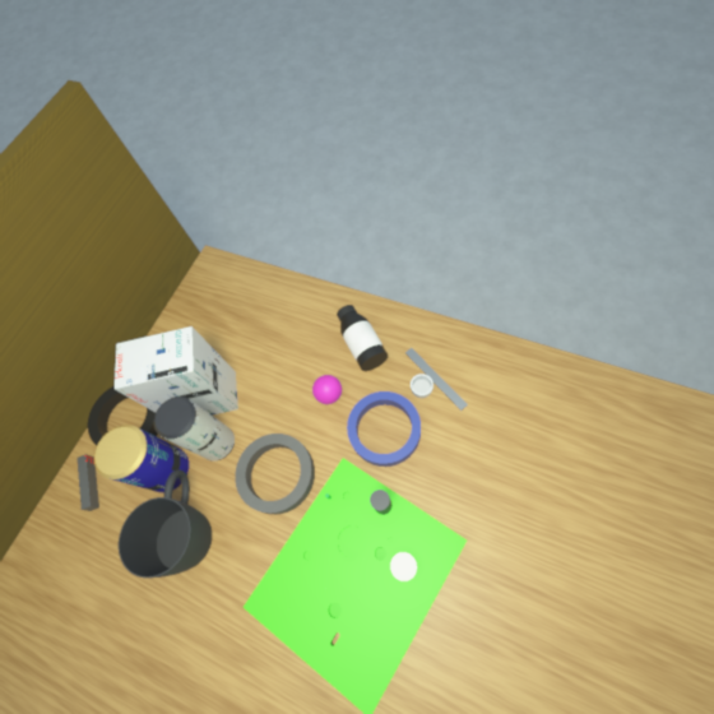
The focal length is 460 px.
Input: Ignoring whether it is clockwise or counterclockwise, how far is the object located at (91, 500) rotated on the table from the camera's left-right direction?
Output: 70°
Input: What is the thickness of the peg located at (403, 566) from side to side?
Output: 3.1 centimetres
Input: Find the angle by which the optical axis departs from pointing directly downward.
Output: 25°
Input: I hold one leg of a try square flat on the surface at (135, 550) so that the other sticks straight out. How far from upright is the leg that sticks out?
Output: 87°
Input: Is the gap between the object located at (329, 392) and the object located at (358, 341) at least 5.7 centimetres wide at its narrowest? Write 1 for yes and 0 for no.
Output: 0
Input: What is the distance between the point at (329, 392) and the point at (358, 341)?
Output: 8.5 centimetres
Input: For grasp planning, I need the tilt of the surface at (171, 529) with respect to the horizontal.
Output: 0°
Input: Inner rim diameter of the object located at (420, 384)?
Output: 2.7 centimetres
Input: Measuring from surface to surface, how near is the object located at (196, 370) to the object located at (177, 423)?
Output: 1.8 centimetres
